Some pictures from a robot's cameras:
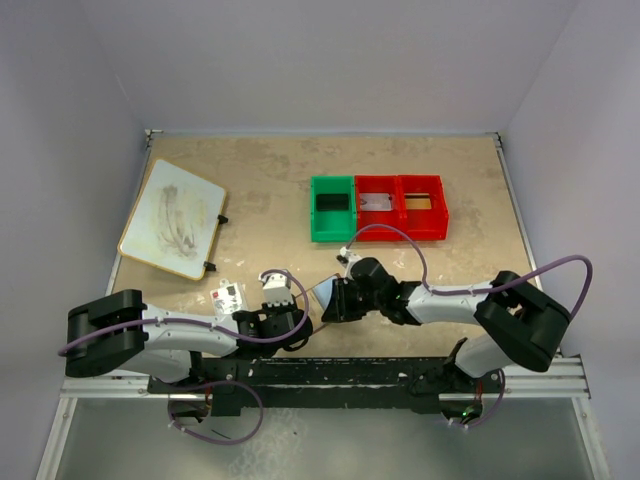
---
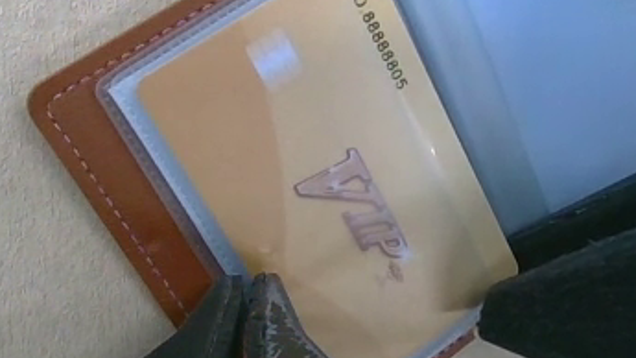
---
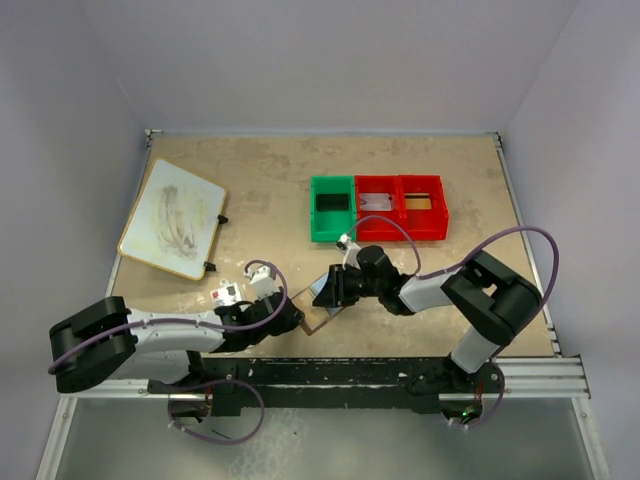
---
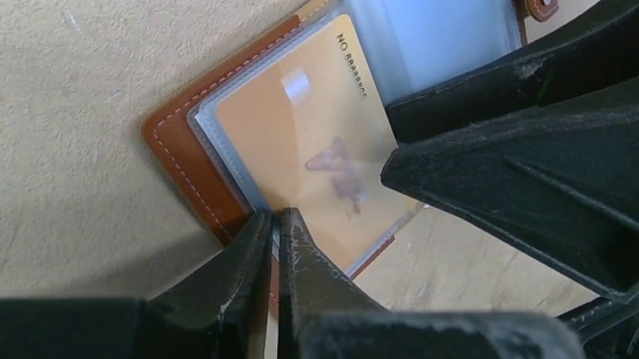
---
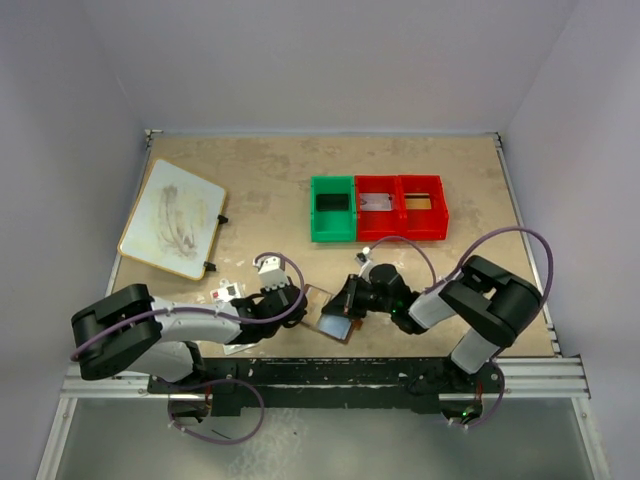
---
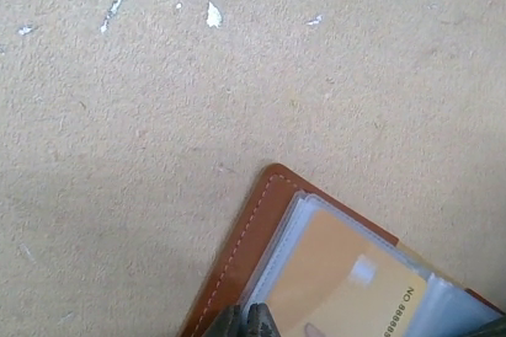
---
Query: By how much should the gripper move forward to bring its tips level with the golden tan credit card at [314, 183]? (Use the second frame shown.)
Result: approx. 0.017 m
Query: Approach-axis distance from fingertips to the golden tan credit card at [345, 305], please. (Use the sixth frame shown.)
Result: approx. 0.011 m
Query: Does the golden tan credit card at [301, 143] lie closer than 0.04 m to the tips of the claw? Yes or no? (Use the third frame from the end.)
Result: yes
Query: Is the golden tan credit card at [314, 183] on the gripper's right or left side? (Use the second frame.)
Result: right
